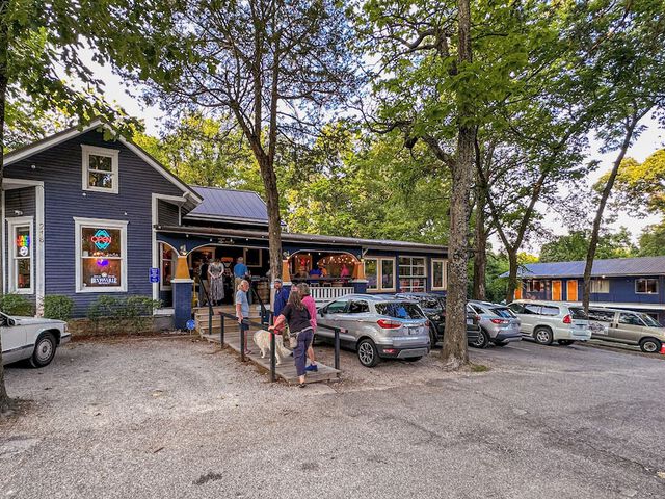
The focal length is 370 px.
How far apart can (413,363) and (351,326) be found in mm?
1848

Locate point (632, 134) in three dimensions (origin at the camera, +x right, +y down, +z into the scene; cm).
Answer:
(1312, -504, 1675)

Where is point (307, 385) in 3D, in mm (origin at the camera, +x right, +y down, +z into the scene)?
(-492, 2583, 7021)

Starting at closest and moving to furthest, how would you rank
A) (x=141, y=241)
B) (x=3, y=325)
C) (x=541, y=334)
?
1. (x=3, y=325)
2. (x=141, y=241)
3. (x=541, y=334)

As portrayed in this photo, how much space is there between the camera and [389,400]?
252 inches

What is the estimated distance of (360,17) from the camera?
10.9 m

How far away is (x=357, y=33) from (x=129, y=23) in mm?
7648

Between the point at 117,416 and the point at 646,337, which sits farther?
the point at 646,337

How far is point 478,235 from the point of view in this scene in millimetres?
19699

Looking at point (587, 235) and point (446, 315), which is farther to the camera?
point (587, 235)

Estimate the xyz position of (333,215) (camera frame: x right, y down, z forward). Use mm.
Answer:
(12, -2841, 31104)

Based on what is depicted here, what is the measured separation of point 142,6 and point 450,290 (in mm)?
8721

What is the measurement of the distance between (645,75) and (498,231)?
8950 mm

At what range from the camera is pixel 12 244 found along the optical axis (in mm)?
11379

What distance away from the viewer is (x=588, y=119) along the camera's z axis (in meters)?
15.0

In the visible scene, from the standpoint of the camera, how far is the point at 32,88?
18.4ft

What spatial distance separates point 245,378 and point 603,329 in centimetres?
1670

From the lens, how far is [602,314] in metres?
17.4

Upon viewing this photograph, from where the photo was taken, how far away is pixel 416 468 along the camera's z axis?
406 centimetres

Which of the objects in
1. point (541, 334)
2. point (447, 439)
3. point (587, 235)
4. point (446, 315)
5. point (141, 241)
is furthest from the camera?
point (587, 235)

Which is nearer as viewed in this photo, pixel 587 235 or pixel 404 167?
pixel 404 167

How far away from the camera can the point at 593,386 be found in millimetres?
8102

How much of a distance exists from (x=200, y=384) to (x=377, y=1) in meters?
10.9
